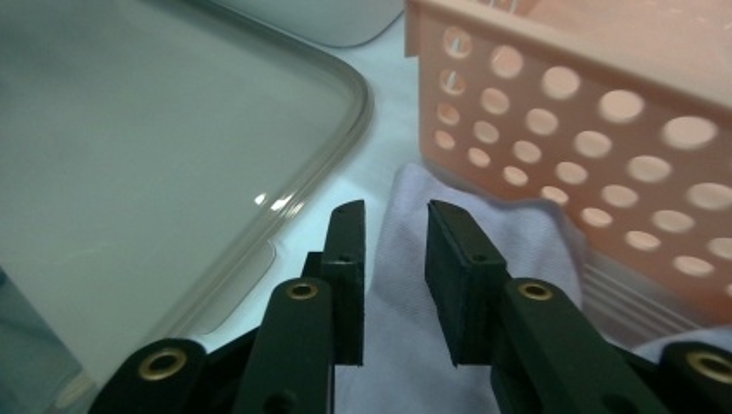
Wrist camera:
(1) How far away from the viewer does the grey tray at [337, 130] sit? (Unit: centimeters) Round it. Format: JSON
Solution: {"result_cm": 18}
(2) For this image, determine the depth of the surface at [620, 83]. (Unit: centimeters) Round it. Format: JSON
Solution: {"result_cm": 8}
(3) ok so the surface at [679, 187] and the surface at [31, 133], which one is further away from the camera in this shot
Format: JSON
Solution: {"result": "surface at [31, 133]"}
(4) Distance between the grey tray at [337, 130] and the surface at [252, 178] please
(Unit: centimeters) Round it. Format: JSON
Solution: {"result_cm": 5}
